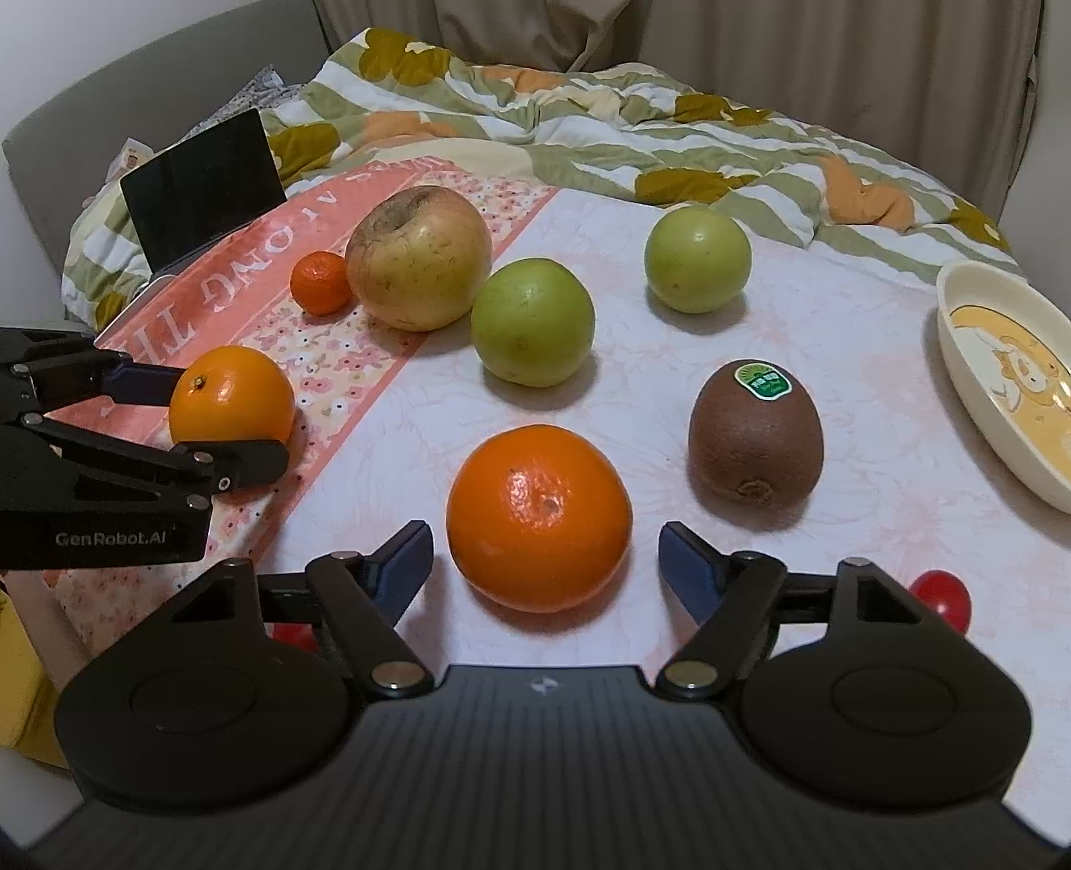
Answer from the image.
I'd like to know the width of the orange located at [537, 508]. Answer: About 0.056 m.
What's the camera depth reading for the orange located at [537, 508]? Answer: Close to 0.138 m.
please estimate depth for the red fruit located at [938, 590] Answer: 0.127 m.
